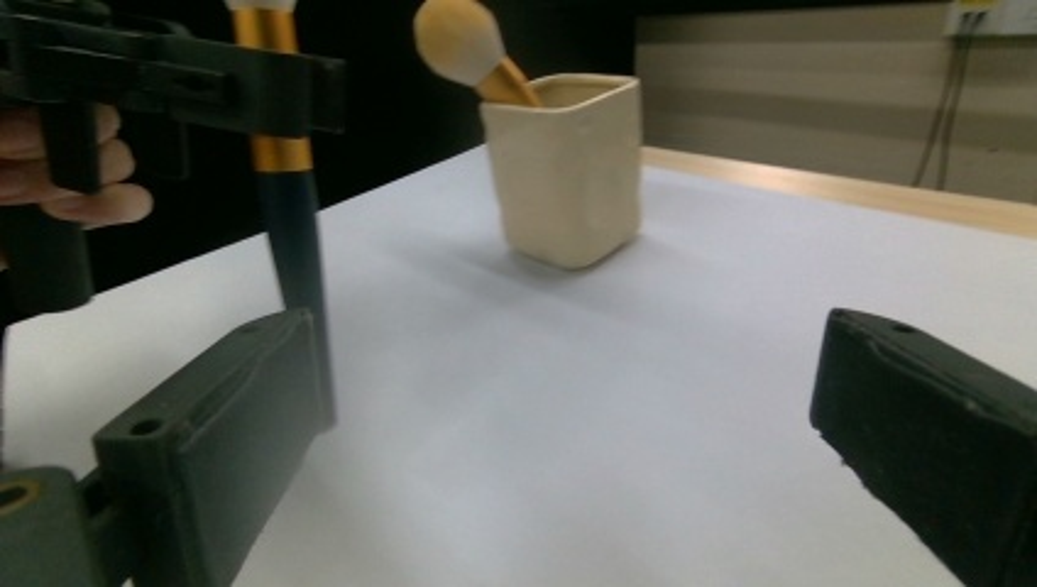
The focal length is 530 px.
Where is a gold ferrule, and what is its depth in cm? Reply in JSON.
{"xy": [265, 28], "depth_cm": 16.1}
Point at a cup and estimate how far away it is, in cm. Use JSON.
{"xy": [563, 147], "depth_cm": 30.5}
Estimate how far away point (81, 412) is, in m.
0.30
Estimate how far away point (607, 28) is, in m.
1.21
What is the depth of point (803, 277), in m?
0.31
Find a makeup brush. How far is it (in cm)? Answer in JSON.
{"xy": [463, 55], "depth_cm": 30.7}
